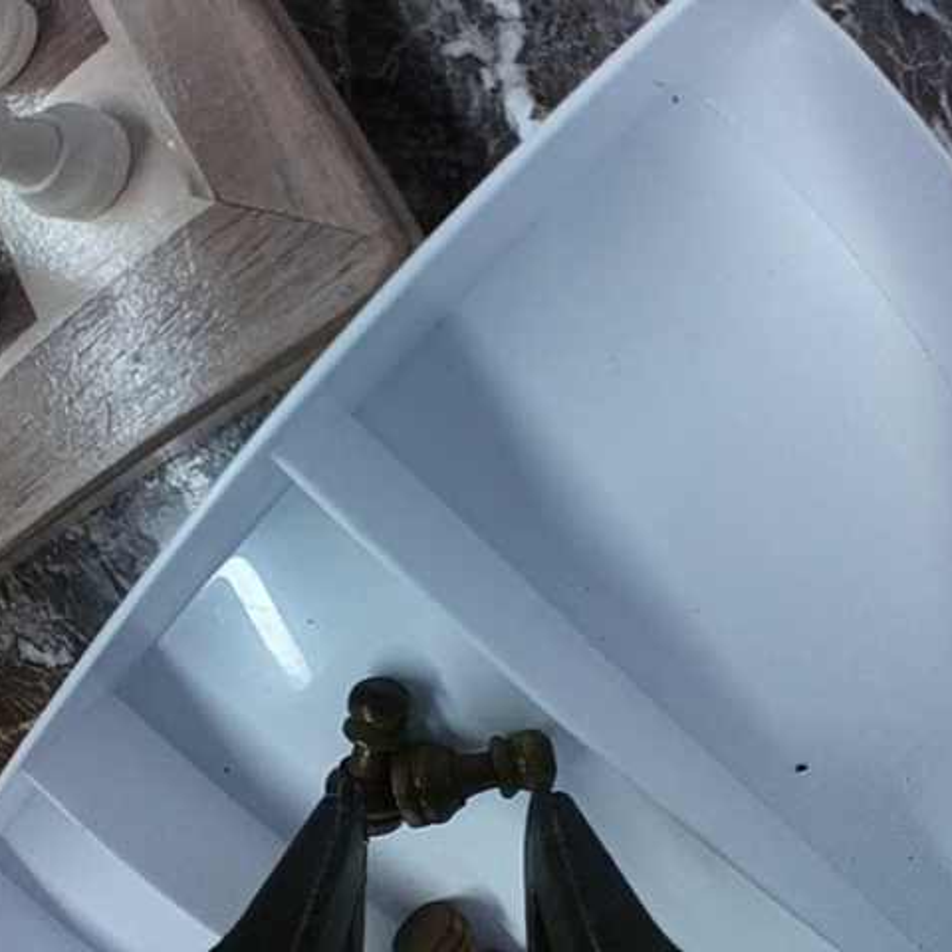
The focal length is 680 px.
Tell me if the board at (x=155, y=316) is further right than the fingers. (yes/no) No
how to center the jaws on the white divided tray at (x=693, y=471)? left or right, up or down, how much Right by 0.039 metres, up by 0.044 metres
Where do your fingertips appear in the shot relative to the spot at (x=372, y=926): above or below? Above
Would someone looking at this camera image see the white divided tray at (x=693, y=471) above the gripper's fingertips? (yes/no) Yes
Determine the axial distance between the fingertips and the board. 0.023 metres
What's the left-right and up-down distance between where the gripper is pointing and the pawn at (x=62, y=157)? Left by 0.048 metres, up by 0.093 metres
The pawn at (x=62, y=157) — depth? 0.069 metres
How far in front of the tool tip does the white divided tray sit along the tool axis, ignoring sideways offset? 0.031 metres
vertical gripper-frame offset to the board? Up by 0.070 metres
